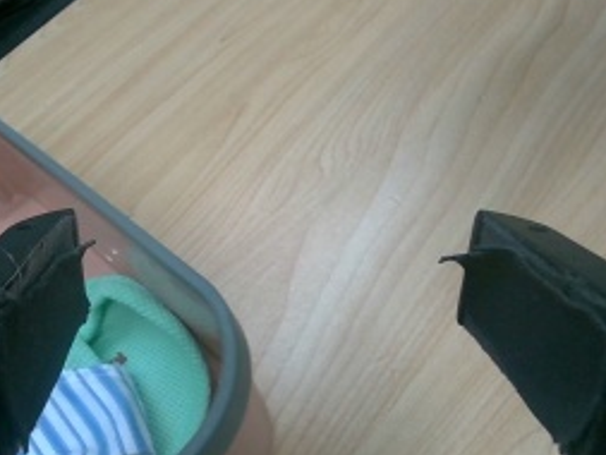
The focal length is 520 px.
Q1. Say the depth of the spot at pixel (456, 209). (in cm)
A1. approximately 26.6cm

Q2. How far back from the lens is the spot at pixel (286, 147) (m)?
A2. approximately 0.310m

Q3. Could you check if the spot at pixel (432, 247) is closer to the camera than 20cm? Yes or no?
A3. no

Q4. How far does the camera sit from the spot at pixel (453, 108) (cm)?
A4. approximately 30.3cm

